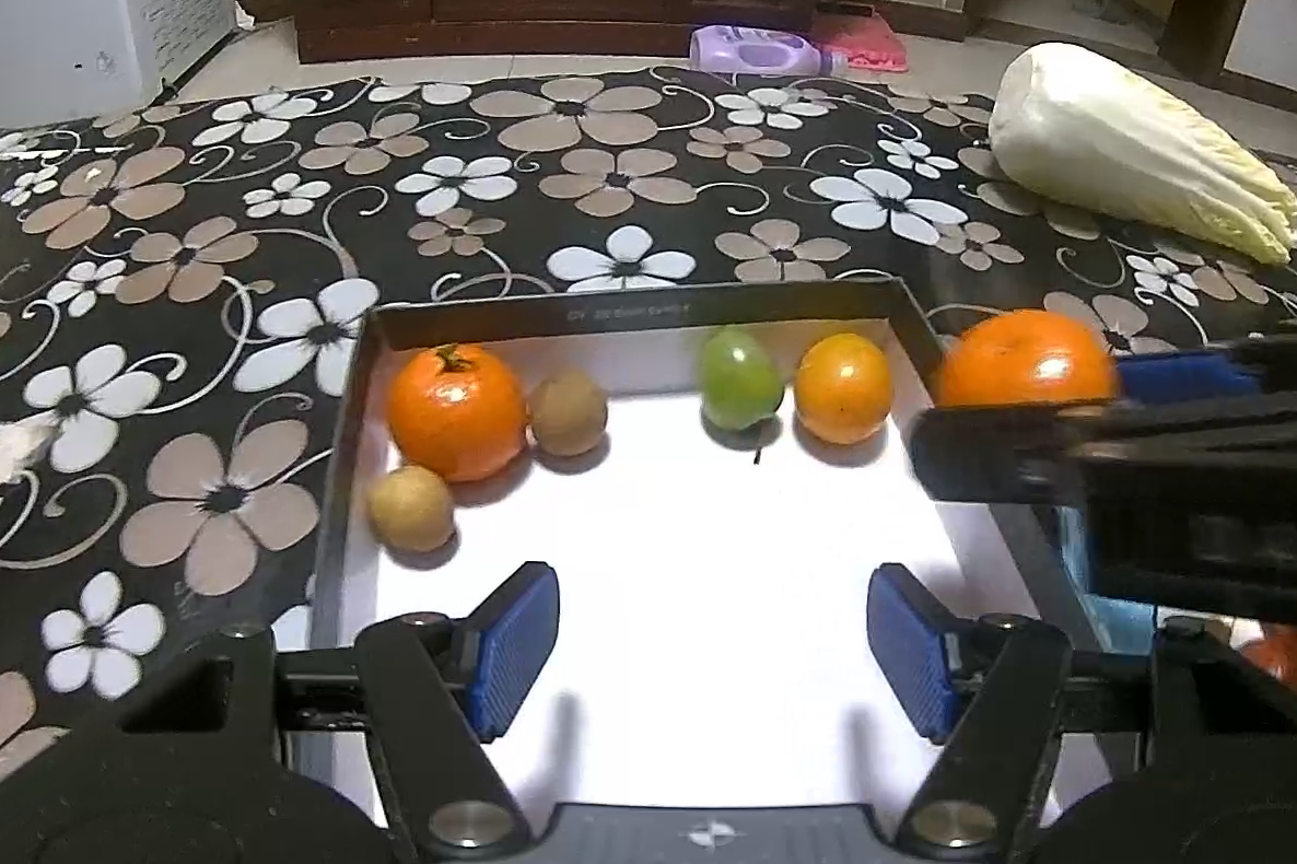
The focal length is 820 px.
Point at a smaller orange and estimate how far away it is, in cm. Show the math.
Location: (843, 390)
Edge pixels: (843, 333), (843, 447)
Size in the image = 447 - 333 = 114 px
True size: about 3.7 cm
Depth = focal length * true size / size in the image = 820 * 3.7 / 114 = 26.6 cm
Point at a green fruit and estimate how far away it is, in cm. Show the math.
Location: (742, 380)
Edge pixels: (732, 326), (748, 432)
Size in the image = sqrt((748 - 732)^2 + (432 - 326)^2) = 107 px
True size: about 3.4 cm
Depth = focal length * true size / size in the image = 820 * 3.4 / 107 = 26.1 cm
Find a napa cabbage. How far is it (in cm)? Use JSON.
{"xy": [1144, 153], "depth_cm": 37.4}
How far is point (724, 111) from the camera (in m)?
0.459
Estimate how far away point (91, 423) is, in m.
0.239
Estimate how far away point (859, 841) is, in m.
0.058
